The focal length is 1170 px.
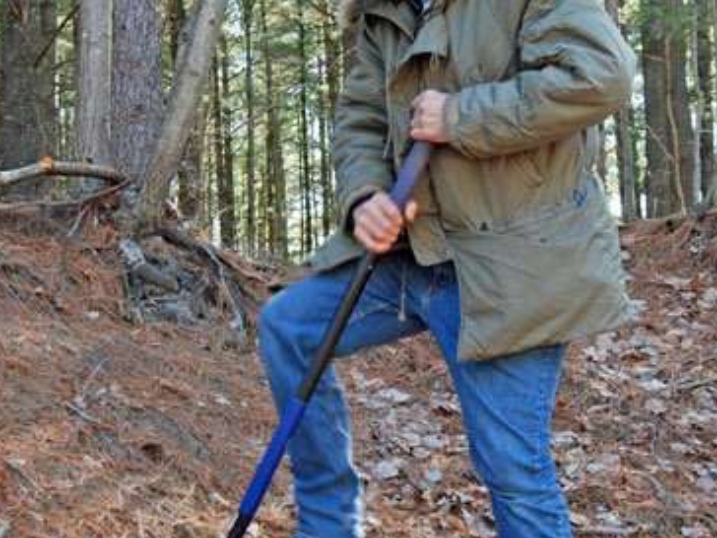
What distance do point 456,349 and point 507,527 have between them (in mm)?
575

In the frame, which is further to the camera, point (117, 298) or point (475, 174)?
point (117, 298)

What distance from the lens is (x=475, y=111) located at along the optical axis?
344cm

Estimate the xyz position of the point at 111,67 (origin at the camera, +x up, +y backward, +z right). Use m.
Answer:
(1.21, -7.16, -1.50)

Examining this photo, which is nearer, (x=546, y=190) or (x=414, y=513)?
(x=546, y=190)

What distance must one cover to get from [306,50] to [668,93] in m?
12.7

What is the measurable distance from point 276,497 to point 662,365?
9.99 feet

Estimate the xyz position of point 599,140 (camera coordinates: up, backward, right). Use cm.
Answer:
(45, -418, 85)

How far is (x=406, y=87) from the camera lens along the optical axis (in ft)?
12.4

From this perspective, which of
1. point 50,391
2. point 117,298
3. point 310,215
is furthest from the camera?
point 310,215

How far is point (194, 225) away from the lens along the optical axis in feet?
24.0

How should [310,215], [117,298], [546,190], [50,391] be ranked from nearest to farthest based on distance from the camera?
[546,190] → [50,391] → [117,298] → [310,215]

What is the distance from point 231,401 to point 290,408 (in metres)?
1.90

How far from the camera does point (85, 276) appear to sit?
20.5 feet

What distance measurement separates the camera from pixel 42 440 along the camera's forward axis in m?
4.70

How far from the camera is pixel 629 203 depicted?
18.4m

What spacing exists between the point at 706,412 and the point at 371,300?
10.7 ft

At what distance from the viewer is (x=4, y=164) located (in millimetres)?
12213

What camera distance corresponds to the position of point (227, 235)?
2561 centimetres

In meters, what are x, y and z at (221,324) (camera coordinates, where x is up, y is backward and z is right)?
(-0.31, -6.49, -0.76)

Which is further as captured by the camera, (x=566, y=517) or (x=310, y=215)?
(x=310, y=215)

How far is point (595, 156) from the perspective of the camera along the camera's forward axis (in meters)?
3.81

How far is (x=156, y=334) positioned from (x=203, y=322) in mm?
407
